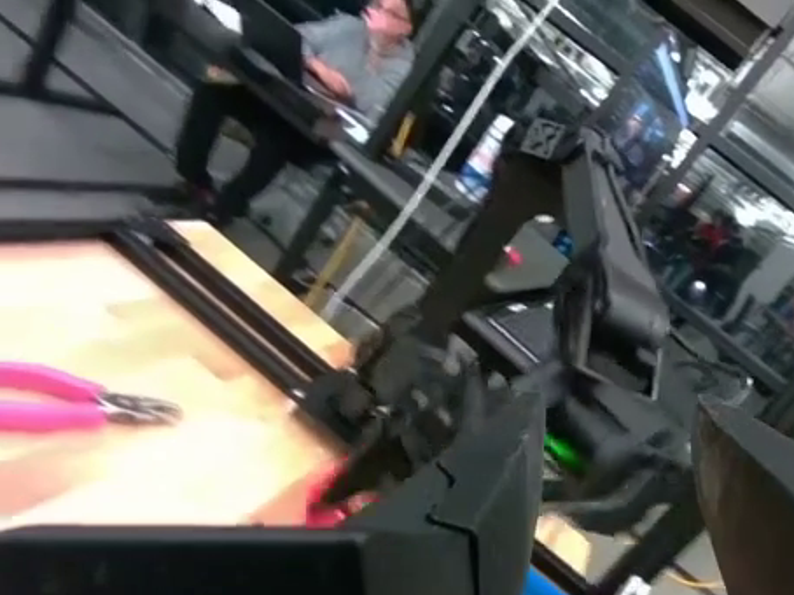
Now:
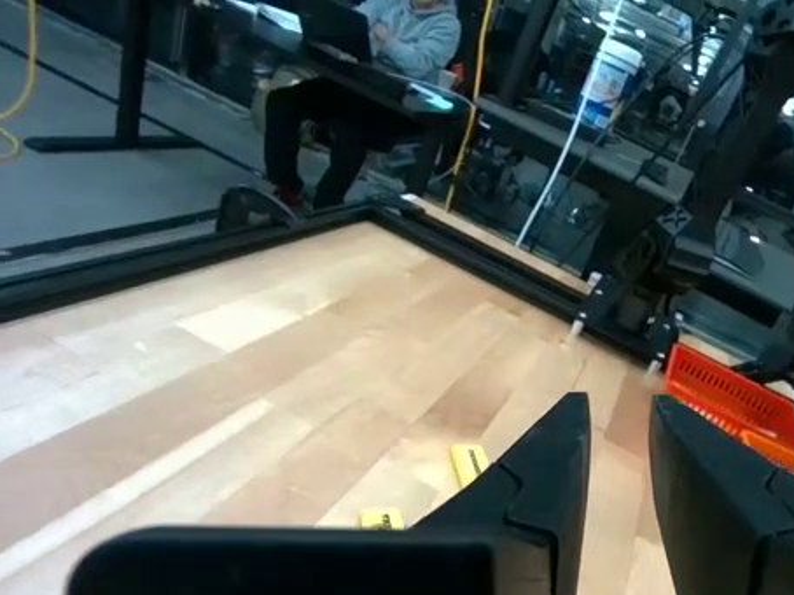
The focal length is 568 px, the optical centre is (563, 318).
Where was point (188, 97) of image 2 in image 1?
[130, 64]
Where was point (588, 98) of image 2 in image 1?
[473, 168]
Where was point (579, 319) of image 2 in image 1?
[293, 397]
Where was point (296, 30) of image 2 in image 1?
[235, 30]
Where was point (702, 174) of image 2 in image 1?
[441, 276]
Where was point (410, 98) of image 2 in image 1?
[326, 124]
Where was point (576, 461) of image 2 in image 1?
on the gripper
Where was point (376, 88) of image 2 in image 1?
[290, 106]
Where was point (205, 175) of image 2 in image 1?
[105, 146]
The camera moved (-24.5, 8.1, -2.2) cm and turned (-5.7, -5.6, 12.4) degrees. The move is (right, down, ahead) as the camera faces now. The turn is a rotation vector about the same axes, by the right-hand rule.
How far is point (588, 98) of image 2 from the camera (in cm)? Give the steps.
Match in image 1: (473, 168)
Lens distortion: small
Corrected for the turn = (473, 168) rotated by (5.7, 5.6, -12.4) degrees = (490, 126)
Disparity in x = 490 - 588 = -98 px
Pixels from centre = 490 - 563 = -73 px
Depth = (focal length * move right - pixels from centre * move ahead) / disparity = (568 * (-24.5) - (-73) * (-2.2)) / (-98) = (-13916 - 160.6) / (-98) = -14076.6 / (-98) = 143.6 cm
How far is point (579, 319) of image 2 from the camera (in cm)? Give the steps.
Match in image 1: (293, 397)
Lens distortion: small
Corrected for the turn = (293, 397) rotated by (5.7, 5.6, -12.4) degrees = (377, 386)
Disparity in x = 377 - 579 = -202 px
Pixels from centre = 377 - 563 = -186 px
Depth = (focal length * move right - pixels from centre * move ahead) / disparity = (568 * (-24.5) - (-186) * (-2.2)) / (-202) = (-13916 - 409.2) / (-202) = -14325.2 / (-202) = 70.9 cm
